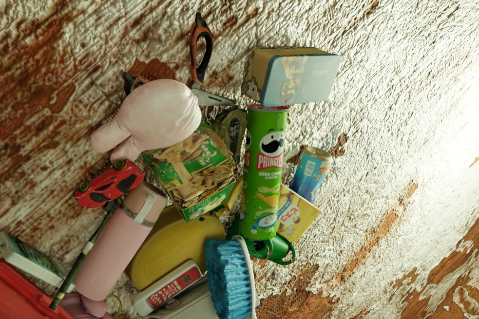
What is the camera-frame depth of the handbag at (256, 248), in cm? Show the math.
Opposite edges: (229, 228), (295, 258)
Physical size across the view ≈ 14.8 cm
Size in pixels = sqrt((295 - 229)^2 + (258 - 228)^2) = 72 px
Focal length ≈ 450 px
Depth = focal length * physical size / size in pixels = 450 * 14.8 / 72 = 92.5 cm
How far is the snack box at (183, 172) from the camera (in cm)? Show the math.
Opposite edges: (176, 143), (218, 205)
Physical size across the view ≈ 11.9 cm
Size in pixels = sqrt((218 - 176)^2 + (205 - 143)^2) = 75 px
Depth = focal length * physical size / size in pixels = 450 * 11.9 / 75 = 71.4 cm
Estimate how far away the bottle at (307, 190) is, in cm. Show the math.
Opposite edges: (315, 147), (291, 242)
Physical size across the view ≈ 21.0 cm
Size in pixels = sqrt((315 - 291)^2 + (242 - 147)^2) = 98 px
Depth = focal length * physical size / size in pixels = 450 * 21.0 / 98 = 96.4 cm
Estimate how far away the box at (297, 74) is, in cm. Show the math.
Opposite edges: (243, 76), (336, 75)
Physical size across the view ≈ 15.7 cm
Size in pixels = sqrt((336 - 243)^2 + (76 - 75)^2) = 93 px
Depth = focal length * physical size / size in pixels = 450 * 15.7 / 93 = 76.0 cm
